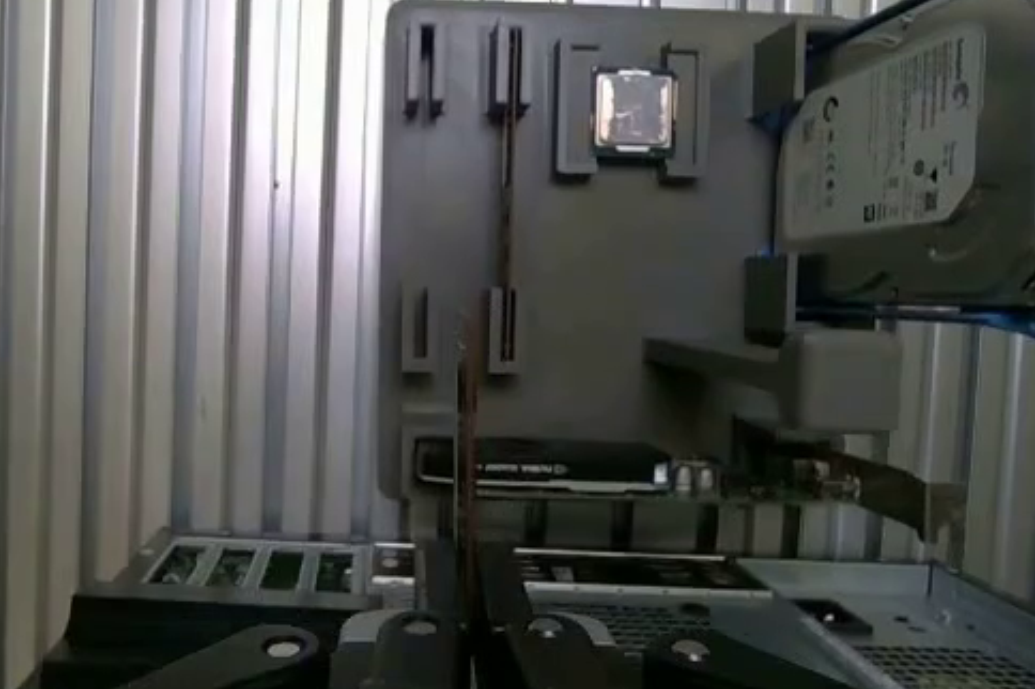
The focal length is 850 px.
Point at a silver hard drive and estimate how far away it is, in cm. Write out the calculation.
Location: (927, 165)
Endpoints: (929, 3), (929, 307)
Span in pixels = 307 − 3 = 304 px
True span ≈ 9.8 cm
Distance = focal length × true span ÷ span in pixels = 850 × 9.8 ÷ 304 = 27.4 cm
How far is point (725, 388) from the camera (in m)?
0.373
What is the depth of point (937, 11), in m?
0.266
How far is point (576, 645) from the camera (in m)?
0.106
